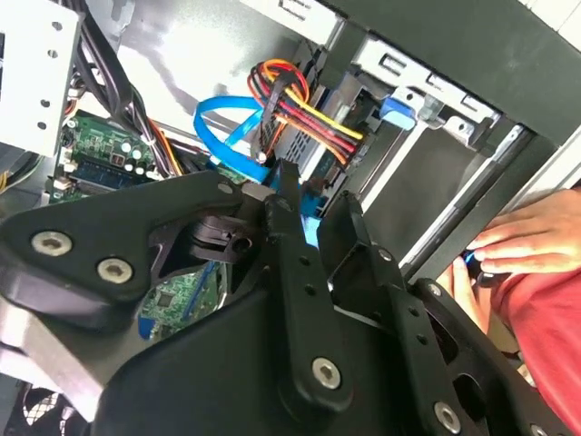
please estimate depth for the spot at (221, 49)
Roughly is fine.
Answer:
Somewhere near 290 millimeters.
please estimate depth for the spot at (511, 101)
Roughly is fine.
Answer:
Somewhere near 162 millimeters.
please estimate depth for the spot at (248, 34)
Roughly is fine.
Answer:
Somewhere near 287 millimeters.
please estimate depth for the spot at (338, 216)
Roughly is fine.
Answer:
Somewhere near 145 millimeters.
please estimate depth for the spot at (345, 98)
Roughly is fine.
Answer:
Somewhere near 187 millimeters.
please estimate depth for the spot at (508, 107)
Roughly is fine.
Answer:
Somewhere near 164 millimeters.
